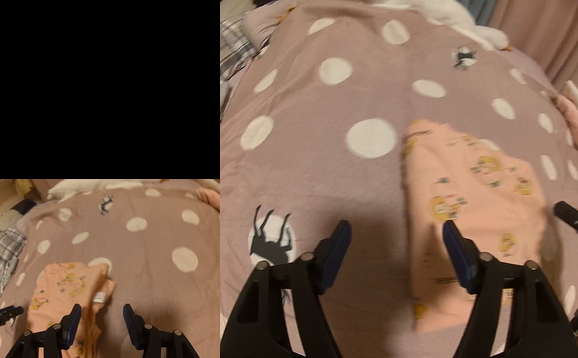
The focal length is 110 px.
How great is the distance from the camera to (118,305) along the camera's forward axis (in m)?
0.171

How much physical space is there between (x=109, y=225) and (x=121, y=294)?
0.261 metres

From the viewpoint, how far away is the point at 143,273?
190 mm

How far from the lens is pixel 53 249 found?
38.7 centimetres

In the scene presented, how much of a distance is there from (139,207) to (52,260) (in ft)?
1.203

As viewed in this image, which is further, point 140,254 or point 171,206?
point 171,206

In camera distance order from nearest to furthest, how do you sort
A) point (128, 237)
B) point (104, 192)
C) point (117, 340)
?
point (117, 340)
point (128, 237)
point (104, 192)

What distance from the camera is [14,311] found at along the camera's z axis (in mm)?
145

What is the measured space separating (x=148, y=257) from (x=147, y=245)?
0.143ft

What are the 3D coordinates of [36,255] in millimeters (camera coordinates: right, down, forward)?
(-341, -69, 408)

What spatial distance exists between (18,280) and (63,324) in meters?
0.500

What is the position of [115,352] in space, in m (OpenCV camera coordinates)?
(0.011, 0.123, 0.121)

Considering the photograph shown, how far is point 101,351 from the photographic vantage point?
127mm

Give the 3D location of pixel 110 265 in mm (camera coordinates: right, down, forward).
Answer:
(0, -7, 230)

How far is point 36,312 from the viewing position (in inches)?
6.78

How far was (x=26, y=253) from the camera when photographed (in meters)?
0.484

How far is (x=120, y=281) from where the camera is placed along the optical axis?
19.7 centimetres

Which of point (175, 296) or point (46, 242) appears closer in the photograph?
point (175, 296)

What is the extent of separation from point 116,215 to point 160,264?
26.1 cm

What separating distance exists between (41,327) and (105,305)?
0.453ft

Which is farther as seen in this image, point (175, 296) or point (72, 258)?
point (72, 258)

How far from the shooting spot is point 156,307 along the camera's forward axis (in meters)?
0.148

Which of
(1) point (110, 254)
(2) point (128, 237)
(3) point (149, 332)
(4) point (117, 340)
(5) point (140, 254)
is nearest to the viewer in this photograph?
(3) point (149, 332)
